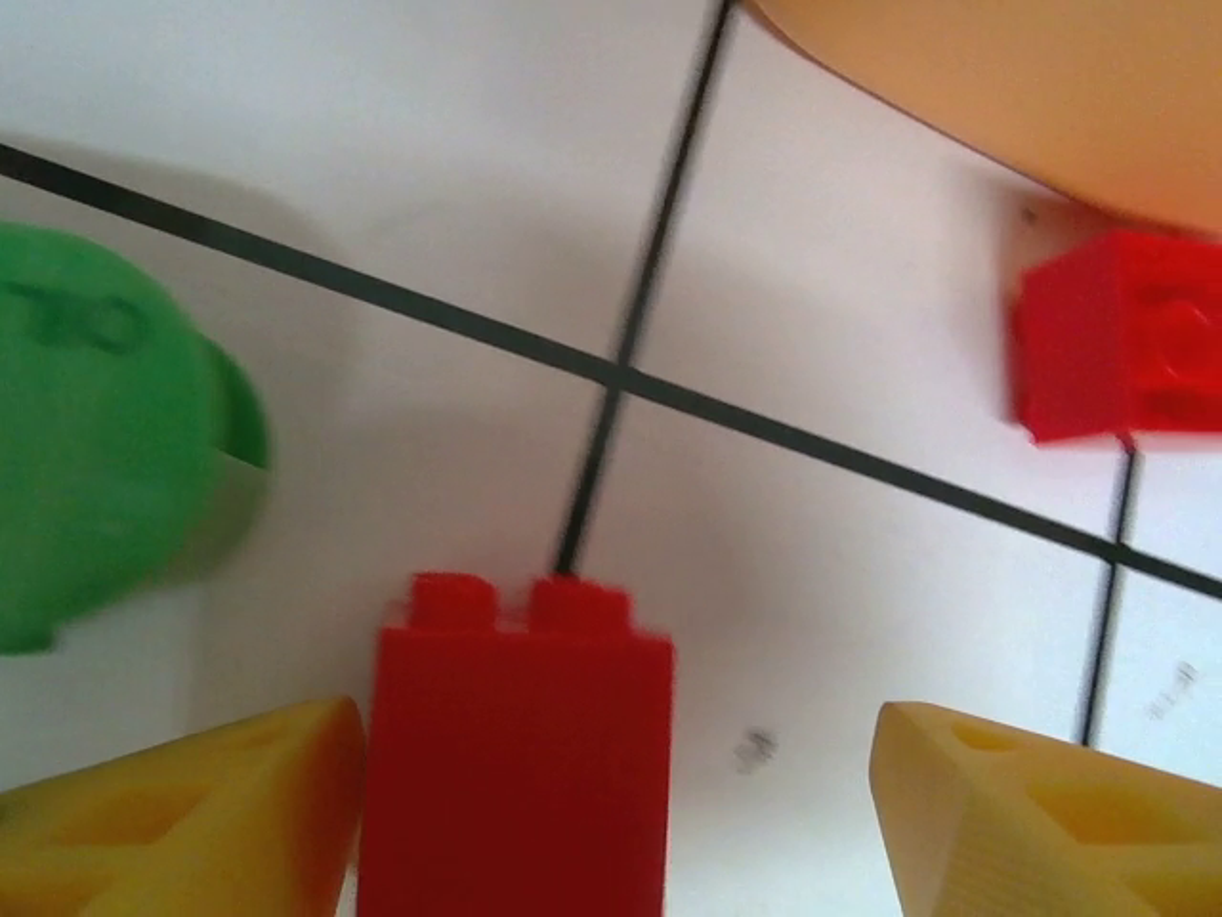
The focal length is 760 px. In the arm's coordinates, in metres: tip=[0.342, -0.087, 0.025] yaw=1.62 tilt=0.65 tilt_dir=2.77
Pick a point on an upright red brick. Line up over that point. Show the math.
Upright red brick: at (520, 747)
Going straight down, the gripper lands at: (618, 738)
Error right in the image ≈ -0.014 m
Error up in the image ≈ 0.002 m
Image right, in the arm's axes = (cos(yaw), sin(yaw)) = (cos(1.62), sin(1.62)) = (-0.049, 0.999)
Image up, in the arm's axes = (-sin(yaw), cos(yaw)) = (-0.999, -0.049)
Move = error right · image right + error up · image up = -0.014 · (-0.049, 0.999) + 0.002 · (-0.999, -0.049) = (-0.001, -0.014) m
New position = tip + move = (0.342, -0.087) + (-0.001, -0.014) = (0.341, -0.101) m
Distance to move = √((-0.001)² + (-0.014)²) = 0.014 m
Lined up already (within 0.02 m)? 0.014 < 0.02, so yes
